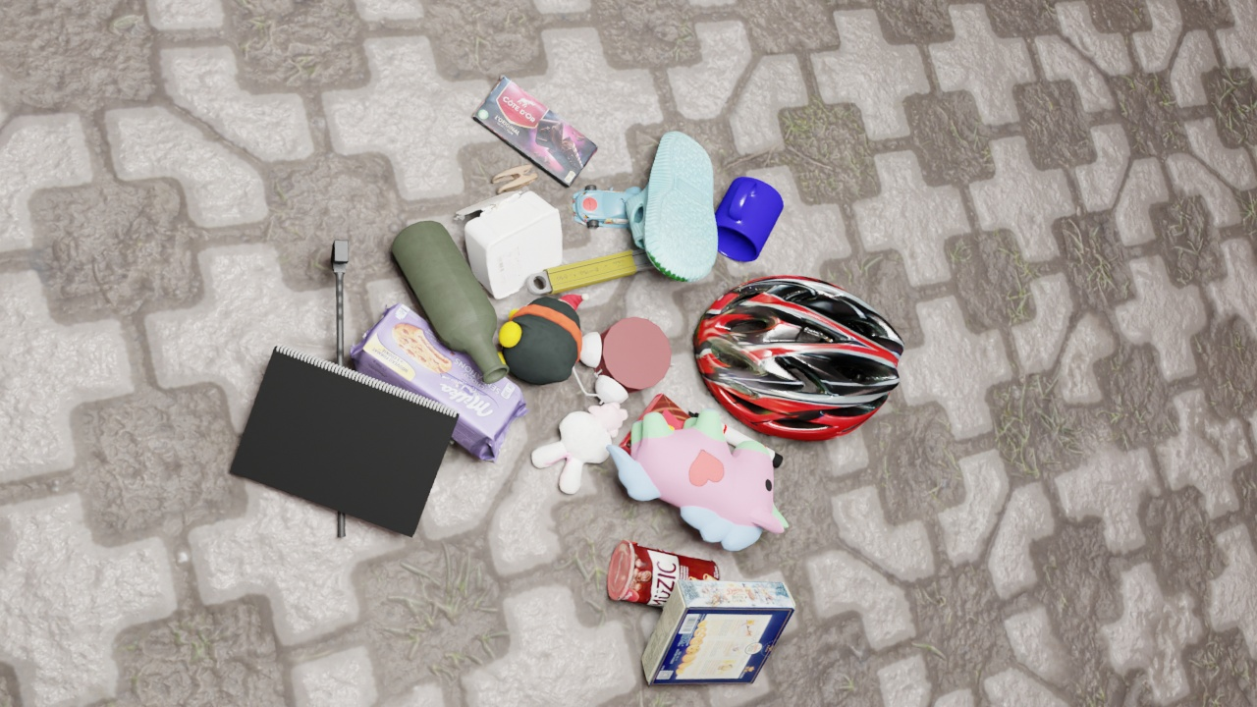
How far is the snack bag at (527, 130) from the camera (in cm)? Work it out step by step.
Opposite edges: (487, 95), (584, 167)
Real size ≈ 15.6 cm
Size in the image = √((584 − 487)² + (167 − 95)²) = 121 px
Focal length ≈ 900 px
Distance from the camera = focal length × real size / size in the image = 900 × 15.6 / 121 = 116.0 cm
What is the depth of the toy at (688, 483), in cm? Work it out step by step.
Opposite edges: (631, 432), (787, 524)
Real size ≈ 21.9 cm
Size in the image = √((787 − 631)² + (524 − 432)²) = 181 px
Distance from the camera = focal length × real size / size in the image = 900 × 21.9 / 181 = 108.9 cm
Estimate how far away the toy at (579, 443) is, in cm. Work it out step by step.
Opposite edges: (626, 410), (557, 485)
Real size ≈ 12.4 cm
Size in the image = √((626 − 557)² + (485 − 410)²) = 102 px
Distance from the camera = focal length × real size / size in the image = 900 × 12.4 / 102 = 109.4 cm
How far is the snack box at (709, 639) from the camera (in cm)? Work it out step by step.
Opposite edges: (645, 678), (787, 587)
Real size ≈ 20.1 cm
Size in the image = √((787 − 645)² + (678 − 587)²) = 169 px
Distance from the camera = focal length × real size / size in the image = 900 × 20.1 / 169 = 107.0 cm
